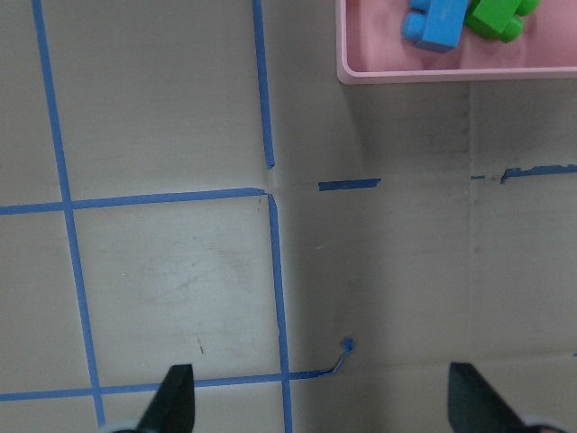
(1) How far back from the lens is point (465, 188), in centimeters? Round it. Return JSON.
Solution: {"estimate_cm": 50}
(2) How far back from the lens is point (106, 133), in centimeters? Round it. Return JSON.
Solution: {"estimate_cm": 48}
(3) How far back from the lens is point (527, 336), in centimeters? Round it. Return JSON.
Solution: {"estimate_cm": 53}
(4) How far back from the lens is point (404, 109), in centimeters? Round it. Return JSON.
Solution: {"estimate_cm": 48}
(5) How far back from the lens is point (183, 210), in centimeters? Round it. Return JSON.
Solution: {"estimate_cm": 50}
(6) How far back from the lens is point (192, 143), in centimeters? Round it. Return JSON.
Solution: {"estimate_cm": 48}
